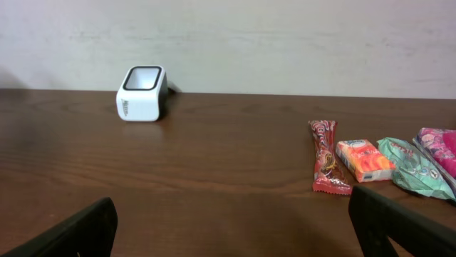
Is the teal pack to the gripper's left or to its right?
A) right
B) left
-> A
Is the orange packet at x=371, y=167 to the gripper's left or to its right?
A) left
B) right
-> B
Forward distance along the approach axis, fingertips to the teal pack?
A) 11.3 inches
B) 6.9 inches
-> B
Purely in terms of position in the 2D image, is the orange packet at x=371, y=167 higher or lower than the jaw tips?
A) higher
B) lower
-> A
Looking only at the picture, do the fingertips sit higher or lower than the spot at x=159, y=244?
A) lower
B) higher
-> B
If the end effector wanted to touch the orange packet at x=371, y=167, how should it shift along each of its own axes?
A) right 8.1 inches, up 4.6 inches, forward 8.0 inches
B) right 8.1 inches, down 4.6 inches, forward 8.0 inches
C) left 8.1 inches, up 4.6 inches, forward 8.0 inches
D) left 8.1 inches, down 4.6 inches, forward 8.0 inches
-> B
